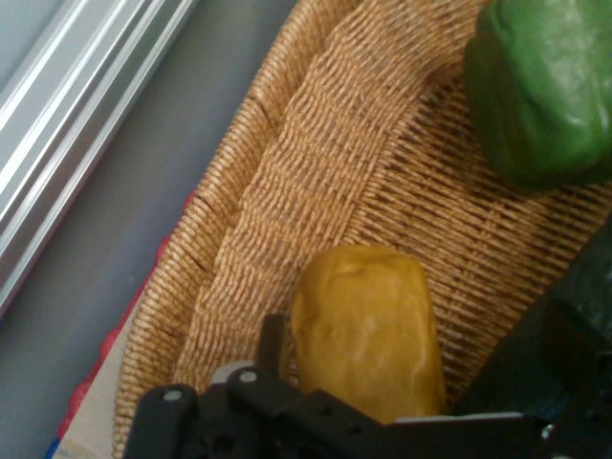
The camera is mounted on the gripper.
Do you have the basket wall in sight? Return a boolean.
Answer: true
Estimate the true distance between pixel (464, 296) and pixel (205, 355). Give it in inches. No need to be exact. Digits only.
Answer: 5
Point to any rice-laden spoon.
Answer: not in frame
Locate any pepper with one point.
Answer: (550, 86)
